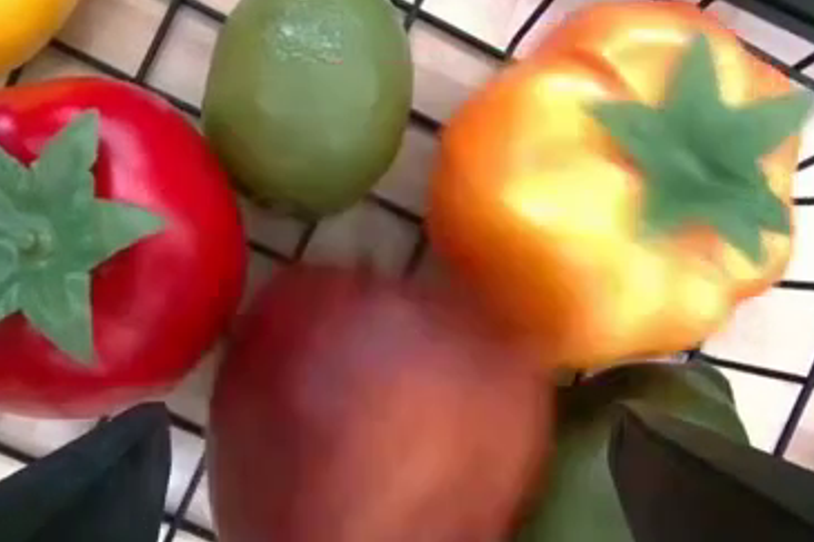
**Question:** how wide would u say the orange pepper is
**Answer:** approximately 73 mm

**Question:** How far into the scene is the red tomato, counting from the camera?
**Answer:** approximately 124 mm

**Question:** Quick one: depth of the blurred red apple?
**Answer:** approximately 130 mm

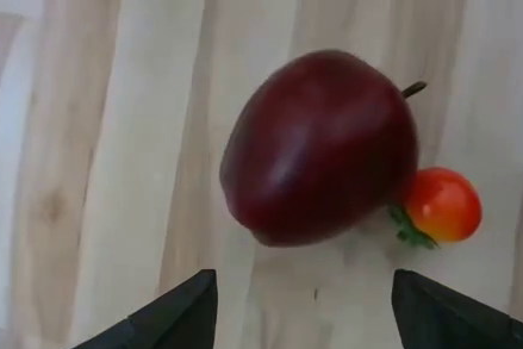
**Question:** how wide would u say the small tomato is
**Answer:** approximately 34 mm

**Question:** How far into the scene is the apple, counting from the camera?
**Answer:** approximately 125 mm

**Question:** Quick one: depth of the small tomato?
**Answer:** approximately 152 mm

